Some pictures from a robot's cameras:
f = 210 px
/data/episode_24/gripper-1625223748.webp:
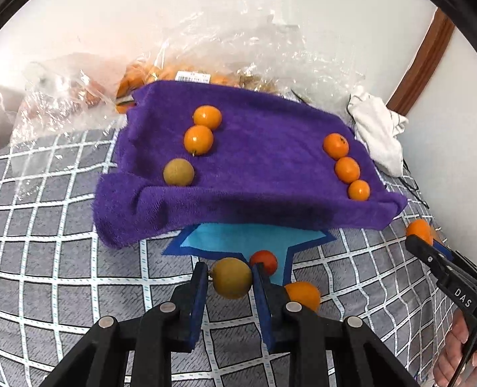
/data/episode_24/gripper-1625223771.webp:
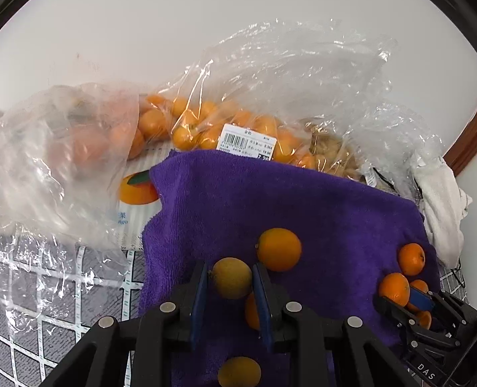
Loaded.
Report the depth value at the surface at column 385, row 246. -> 20.4 cm
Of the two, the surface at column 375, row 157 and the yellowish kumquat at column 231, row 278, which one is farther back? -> the surface at column 375, row 157
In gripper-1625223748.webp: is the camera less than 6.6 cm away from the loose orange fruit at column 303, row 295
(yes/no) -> no
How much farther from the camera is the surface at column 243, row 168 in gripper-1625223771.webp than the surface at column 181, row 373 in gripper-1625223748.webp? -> 7.7 cm
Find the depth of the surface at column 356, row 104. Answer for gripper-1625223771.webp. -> 24.2 cm
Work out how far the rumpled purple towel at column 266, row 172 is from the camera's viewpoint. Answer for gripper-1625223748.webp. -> 23.6 cm
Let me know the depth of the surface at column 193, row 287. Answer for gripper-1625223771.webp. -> 8.6 cm
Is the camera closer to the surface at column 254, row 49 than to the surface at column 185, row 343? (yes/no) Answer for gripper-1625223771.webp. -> no
